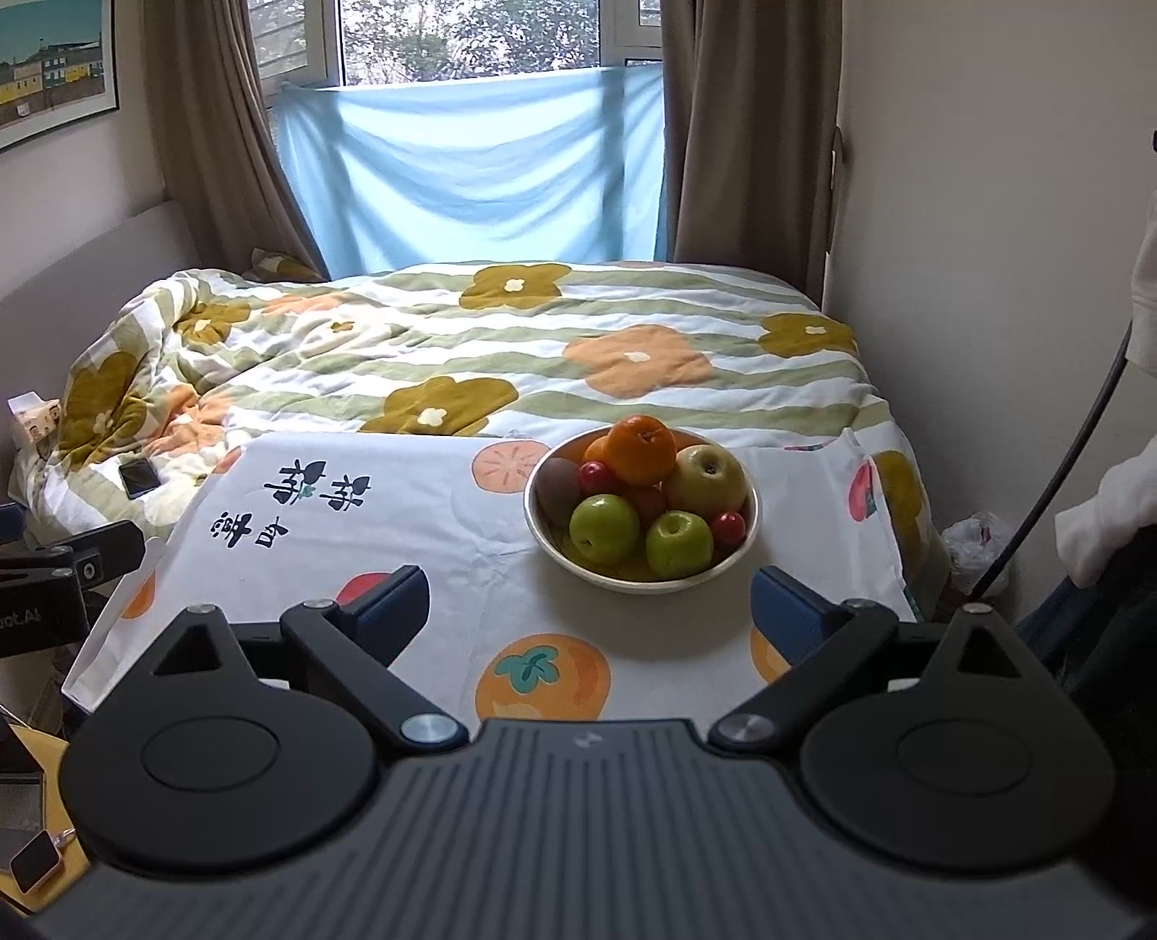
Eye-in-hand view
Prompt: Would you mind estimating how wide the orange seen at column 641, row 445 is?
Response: Roughly 5.7 cm

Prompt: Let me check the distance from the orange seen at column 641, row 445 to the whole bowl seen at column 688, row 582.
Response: Roughly 11.3 cm

